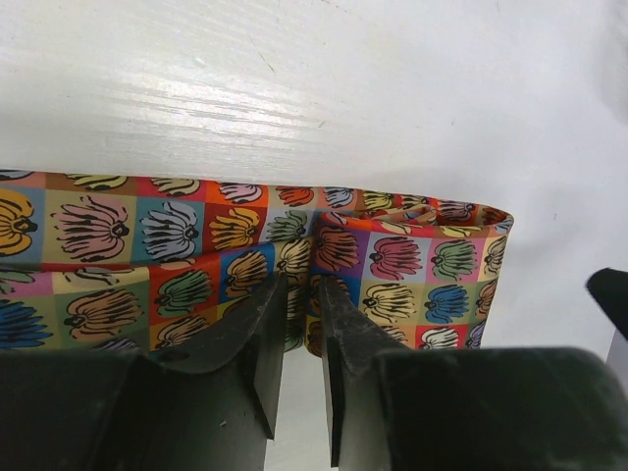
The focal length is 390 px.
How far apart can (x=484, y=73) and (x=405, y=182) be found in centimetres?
8.1

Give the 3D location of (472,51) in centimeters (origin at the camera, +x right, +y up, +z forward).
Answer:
(8.1, 9.8, 19.7)

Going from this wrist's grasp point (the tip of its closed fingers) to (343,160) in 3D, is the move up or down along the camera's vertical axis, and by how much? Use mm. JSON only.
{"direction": "up", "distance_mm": 50}

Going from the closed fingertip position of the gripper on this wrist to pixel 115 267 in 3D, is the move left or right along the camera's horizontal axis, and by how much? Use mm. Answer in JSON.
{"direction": "left", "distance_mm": 53}

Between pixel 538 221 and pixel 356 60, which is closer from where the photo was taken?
pixel 356 60

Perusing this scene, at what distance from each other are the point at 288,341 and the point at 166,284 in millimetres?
63

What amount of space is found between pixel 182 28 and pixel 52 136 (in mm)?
48

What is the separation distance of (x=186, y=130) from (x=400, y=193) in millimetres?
107

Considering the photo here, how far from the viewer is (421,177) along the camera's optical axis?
19.4 cm

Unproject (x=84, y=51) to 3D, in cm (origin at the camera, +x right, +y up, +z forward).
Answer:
(-6.1, 5.0, 10.0)

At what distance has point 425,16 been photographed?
6.76 inches

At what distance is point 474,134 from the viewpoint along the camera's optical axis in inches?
8.41

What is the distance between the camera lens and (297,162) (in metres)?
0.148

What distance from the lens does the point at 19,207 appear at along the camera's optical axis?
96 millimetres

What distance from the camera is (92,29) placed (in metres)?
0.100

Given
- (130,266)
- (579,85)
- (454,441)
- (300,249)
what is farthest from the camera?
(579,85)

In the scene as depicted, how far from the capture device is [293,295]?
0.505ft

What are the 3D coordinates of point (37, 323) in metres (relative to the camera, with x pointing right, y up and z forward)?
(-0.073, -0.022, 0.100)

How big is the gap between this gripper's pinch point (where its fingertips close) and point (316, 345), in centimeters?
2.7

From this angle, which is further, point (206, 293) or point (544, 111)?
point (544, 111)

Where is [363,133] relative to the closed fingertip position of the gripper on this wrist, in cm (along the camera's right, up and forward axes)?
(2.6, 6.2, 1.5)

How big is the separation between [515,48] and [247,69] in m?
0.175

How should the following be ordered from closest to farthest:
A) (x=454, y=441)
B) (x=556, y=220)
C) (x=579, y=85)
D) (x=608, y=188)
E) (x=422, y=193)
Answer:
1. (x=454, y=441)
2. (x=422, y=193)
3. (x=579, y=85)
4. (x=556, y=220)
5. (x=608, y=188)

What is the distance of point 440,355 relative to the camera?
1.53 inches

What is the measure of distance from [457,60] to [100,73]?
6.42 inches

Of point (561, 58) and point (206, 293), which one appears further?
point (561, 58)

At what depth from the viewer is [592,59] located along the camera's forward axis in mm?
282
